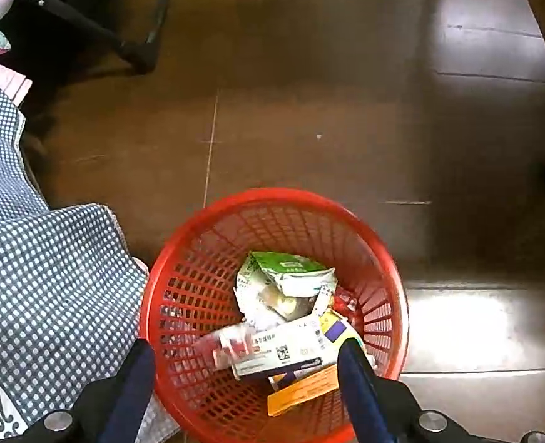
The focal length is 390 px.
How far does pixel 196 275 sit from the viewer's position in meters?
0.346

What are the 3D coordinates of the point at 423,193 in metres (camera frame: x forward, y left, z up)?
(0.456, -0.188, 0.037)

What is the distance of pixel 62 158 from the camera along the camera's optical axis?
2.014 ft

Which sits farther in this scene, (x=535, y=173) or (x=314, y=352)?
(x=535, y=173)

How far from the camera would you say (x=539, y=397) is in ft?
1.153

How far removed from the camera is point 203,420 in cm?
27.4

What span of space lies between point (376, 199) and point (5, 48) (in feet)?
1.861

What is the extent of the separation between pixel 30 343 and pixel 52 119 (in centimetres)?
60.3

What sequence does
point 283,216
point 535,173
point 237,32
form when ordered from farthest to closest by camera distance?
point 237,32
point 535,173
point 283,216

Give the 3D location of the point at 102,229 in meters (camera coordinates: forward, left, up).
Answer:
(0.335, 0.157, -0.006)

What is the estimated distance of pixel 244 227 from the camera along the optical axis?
0.337m

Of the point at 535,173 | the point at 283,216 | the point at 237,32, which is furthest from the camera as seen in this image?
the point at 237,32

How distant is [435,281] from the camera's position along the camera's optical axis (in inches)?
16.67

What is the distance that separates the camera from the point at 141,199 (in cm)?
54.8

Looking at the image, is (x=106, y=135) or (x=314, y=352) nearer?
(x=314, y=352)

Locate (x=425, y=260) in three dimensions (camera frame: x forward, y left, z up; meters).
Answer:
(0.433, -0.183, -0.044)

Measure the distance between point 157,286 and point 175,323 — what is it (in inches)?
1.84

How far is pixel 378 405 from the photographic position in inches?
3.14

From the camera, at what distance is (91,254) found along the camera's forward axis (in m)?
0.302

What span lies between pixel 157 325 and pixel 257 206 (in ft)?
0.416

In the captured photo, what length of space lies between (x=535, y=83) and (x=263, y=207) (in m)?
0.480

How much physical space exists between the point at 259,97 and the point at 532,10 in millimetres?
522

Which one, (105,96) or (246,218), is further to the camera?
(105,96)
